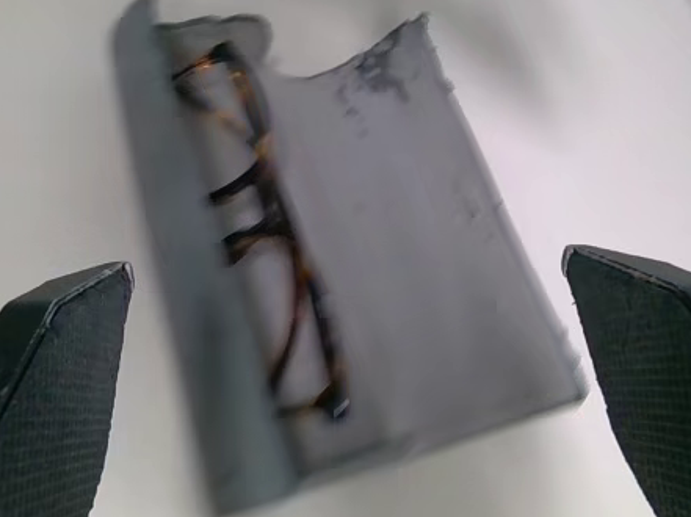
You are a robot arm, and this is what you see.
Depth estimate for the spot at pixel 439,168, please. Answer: 258 millimetres
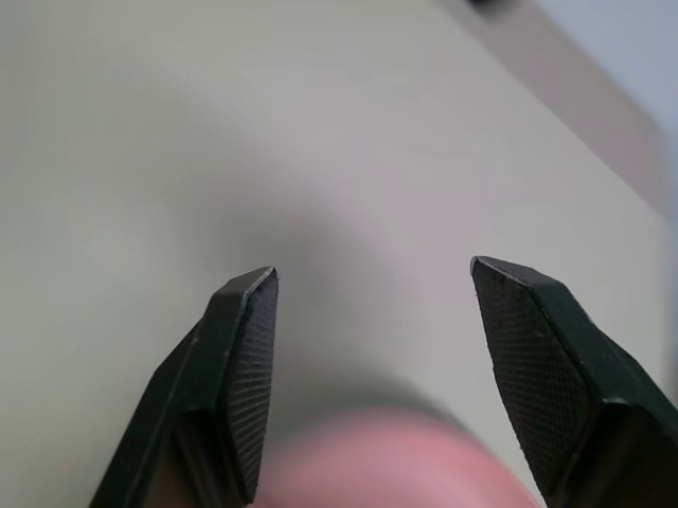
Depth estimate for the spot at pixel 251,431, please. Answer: 72 millimetres
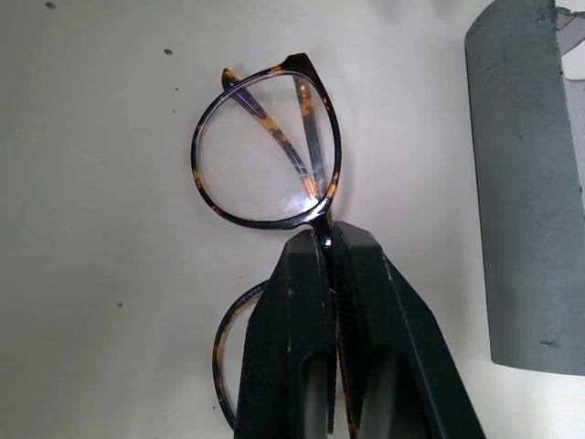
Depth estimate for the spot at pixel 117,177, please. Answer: 106 millimetres
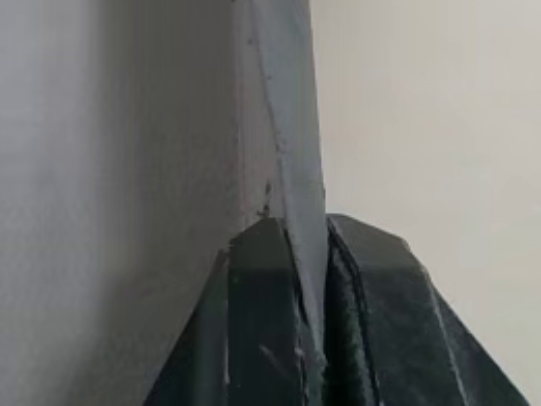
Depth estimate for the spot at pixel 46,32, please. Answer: 117 millimetres
